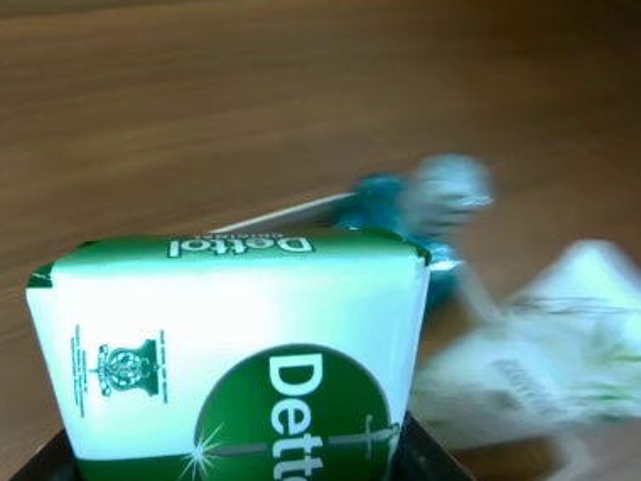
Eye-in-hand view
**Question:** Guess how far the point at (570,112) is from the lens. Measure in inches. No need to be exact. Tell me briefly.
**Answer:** The depth is 24 inches.

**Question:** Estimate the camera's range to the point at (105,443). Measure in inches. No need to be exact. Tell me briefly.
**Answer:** I'd say 3 inches.

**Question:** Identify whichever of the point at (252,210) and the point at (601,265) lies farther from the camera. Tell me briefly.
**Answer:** The point at (252,210) is the more distant one.

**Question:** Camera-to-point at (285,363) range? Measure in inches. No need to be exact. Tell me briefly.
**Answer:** 3 inches or so.

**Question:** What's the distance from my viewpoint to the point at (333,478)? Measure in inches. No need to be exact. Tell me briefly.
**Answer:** It's roughly 3 inches from the lens.

